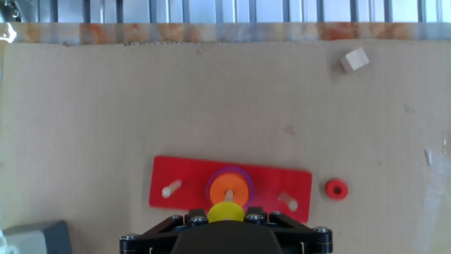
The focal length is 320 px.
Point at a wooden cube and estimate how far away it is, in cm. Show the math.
Pixel: (354, 61)
Edge pixels: (350, 52), (358, 68)
Span in pixels = √((358 − 350)² + (68 − 52)²) = 18 px
Real span ≈ 1.9 cm
Distance from the camera = focal length × real span / span in pixels = 320 × 1.9 / 18 = 33.8 cm
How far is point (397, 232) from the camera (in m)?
0.363
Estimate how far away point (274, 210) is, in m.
0.354
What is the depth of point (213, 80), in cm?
37.0
